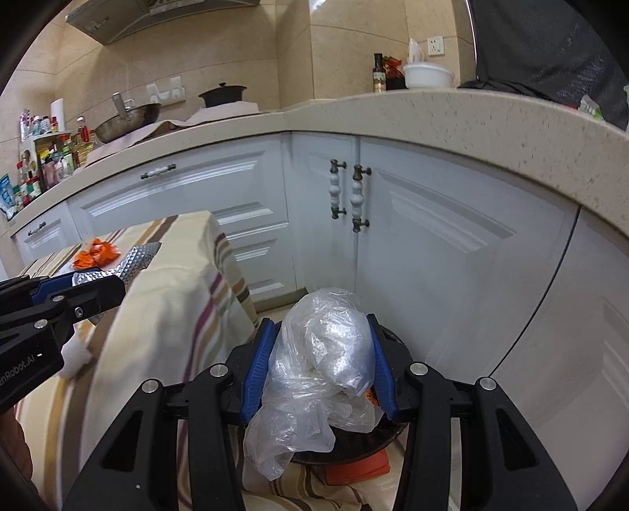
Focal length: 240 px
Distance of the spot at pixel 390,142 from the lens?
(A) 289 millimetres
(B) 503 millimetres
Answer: A
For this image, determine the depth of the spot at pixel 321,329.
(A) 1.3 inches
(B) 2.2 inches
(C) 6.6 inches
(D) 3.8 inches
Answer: D
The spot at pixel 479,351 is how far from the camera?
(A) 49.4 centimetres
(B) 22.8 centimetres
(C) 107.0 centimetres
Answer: B
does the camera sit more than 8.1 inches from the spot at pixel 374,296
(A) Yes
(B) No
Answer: A
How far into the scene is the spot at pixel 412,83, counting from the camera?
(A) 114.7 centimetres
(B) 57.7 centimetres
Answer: B
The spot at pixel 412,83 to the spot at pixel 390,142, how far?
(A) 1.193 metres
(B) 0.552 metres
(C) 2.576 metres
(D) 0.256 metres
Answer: B
